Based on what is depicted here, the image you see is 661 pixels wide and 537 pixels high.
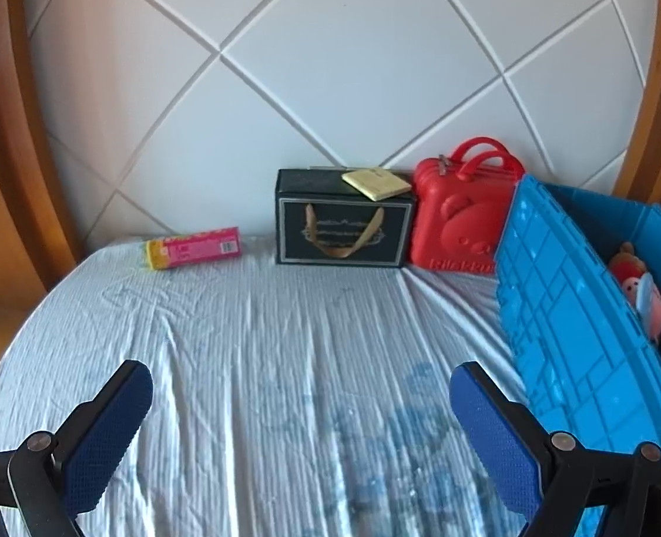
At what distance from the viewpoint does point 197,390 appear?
21.71 inches

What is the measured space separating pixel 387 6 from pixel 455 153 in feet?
1.109

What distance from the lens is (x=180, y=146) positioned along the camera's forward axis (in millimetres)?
730

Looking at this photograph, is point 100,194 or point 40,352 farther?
point 100,194

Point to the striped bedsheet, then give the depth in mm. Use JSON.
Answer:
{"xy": [250, 355], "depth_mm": 616}

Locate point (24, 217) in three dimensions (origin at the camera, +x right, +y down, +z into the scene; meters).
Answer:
(-0.767, -0.126, 0.667)

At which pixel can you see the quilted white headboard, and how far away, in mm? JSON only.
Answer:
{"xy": [338, 61], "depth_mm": 639}

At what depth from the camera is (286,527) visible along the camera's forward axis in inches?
15.67

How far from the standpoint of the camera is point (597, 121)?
71.6 centimetres

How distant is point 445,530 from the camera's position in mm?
397

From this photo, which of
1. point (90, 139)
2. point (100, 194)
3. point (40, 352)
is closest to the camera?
point (40, 352)

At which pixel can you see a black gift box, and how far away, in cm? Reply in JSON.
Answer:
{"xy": [344, 230], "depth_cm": 74.4}

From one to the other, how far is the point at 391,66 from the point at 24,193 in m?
0.894

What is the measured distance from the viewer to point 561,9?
0.535 metres

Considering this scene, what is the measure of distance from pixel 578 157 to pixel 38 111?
135.5cm

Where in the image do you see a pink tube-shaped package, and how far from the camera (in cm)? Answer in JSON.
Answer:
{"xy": [194, 248], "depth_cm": 75.2}

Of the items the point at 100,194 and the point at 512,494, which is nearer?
the point at 512,494

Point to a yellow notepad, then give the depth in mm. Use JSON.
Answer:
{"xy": [377, 183], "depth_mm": 717}

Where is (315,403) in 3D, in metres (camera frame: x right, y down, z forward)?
(-0.022, 0.219, 0.556)

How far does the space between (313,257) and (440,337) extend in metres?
0.320

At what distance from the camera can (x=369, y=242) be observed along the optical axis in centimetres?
76.8

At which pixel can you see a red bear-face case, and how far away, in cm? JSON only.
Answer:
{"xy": [462, 223], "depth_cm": 69.7}

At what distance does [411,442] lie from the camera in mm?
510
